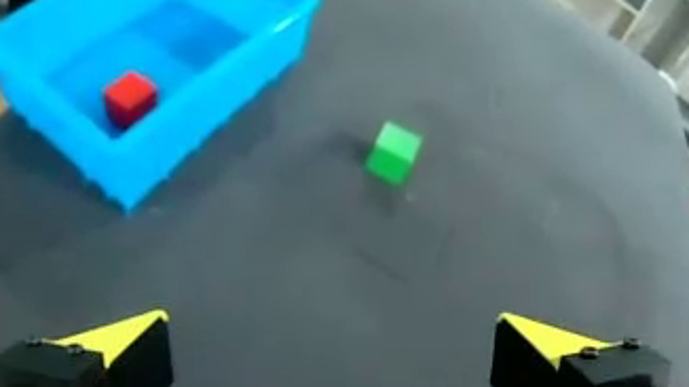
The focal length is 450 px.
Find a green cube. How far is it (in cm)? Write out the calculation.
Location: (394, 149)
Edges: (380, 181), (407, 128)
Span in the image = sqrt((407 - 380)^2 + (181 - 128)^2) = 59 px
Real span ≈ 4.6 cm
Depth = focal length * real span / span in the image = 450 * 4.6 / 59 = 35.1 cm
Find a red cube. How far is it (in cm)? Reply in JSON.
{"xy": [129, 94], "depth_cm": 29.4}
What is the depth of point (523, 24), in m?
0.609
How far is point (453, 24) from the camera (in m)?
0.543
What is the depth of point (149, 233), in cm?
26.5
